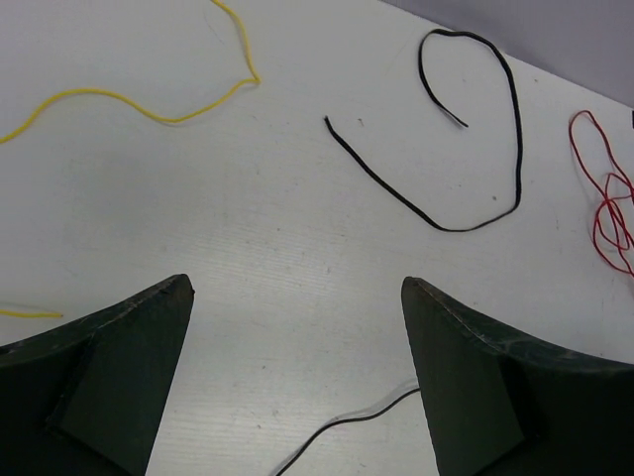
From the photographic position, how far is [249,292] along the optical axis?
387mm

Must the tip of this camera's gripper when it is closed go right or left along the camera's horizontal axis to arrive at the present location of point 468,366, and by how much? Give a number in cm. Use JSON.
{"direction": "right", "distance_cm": 4.2}

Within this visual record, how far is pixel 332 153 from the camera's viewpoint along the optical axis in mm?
437

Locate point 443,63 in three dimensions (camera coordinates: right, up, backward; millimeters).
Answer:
(176, 234, -508)

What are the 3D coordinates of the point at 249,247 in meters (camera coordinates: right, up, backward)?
(-0.061, -0.006, -0.393)

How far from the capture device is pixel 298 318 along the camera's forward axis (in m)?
0.399

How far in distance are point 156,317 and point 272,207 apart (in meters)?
0.292

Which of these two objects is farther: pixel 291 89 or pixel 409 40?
pixel 409 40

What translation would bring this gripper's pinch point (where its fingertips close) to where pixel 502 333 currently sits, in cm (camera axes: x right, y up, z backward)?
(5.0, -0.5, 6.0)

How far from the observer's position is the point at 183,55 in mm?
397

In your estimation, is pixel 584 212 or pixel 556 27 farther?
pixel 584 212

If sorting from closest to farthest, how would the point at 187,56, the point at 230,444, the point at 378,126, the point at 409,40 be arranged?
the point at 230,444 → the point at 187,56 → the point at 378,126 → the point at 409,40

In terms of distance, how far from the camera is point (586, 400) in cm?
5.1

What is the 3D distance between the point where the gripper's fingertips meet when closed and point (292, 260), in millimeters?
256

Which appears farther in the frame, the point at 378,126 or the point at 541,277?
the point at 541,277

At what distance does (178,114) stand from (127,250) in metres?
0.143

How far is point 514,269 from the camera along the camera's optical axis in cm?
50.1

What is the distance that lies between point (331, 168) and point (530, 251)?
0.975 ft

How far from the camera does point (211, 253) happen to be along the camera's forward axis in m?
0.380

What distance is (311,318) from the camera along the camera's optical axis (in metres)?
0.404

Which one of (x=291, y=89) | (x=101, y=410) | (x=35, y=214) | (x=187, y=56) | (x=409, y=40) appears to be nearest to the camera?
(x=101, y=410)

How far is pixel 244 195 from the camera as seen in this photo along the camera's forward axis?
1.306ft

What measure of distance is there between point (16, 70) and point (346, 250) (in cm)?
35.4

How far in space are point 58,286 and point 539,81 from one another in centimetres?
65.8

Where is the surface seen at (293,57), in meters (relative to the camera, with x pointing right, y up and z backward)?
(-0.018, 0.209, -0.438)

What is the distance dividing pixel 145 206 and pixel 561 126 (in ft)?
1.899

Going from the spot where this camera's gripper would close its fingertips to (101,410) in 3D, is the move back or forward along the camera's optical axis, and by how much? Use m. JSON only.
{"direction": "back", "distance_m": 0.060}
